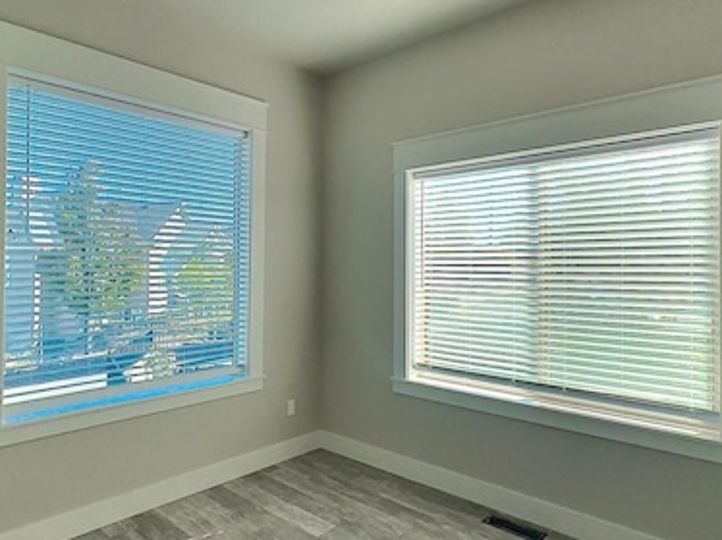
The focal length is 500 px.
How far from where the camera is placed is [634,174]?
2513 mm

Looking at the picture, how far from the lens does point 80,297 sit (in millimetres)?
2611

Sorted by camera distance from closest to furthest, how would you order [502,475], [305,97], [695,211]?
[695,211]
[502,475]
[305,97]

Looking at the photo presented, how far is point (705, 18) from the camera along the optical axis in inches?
89.4

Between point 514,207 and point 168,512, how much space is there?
2645mm

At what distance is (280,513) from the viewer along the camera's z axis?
9.41ft

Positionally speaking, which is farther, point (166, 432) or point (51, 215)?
point (166, 432)

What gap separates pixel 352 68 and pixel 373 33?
0.56 metres

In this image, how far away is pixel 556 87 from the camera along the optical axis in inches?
107

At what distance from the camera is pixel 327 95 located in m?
3.90

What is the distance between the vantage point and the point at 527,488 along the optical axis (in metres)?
2.84

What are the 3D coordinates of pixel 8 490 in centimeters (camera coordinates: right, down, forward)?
(-168, 105, 239)

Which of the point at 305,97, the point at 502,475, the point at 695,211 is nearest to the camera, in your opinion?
the point at 695,211

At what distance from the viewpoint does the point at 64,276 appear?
2.55 m

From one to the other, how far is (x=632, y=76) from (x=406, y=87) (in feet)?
4.64

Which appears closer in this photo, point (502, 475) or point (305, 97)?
point (502, 475)

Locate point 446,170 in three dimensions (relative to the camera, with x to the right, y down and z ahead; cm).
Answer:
(55, -64, 325)

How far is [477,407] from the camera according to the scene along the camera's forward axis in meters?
3.05

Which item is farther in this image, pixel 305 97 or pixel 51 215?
pixel 305 97

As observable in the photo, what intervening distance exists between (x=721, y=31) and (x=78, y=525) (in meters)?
3.89

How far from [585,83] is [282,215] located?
2101mm

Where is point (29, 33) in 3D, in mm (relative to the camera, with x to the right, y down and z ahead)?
(-1604, -1145, 2395)

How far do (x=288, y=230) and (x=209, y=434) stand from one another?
58.8 inches
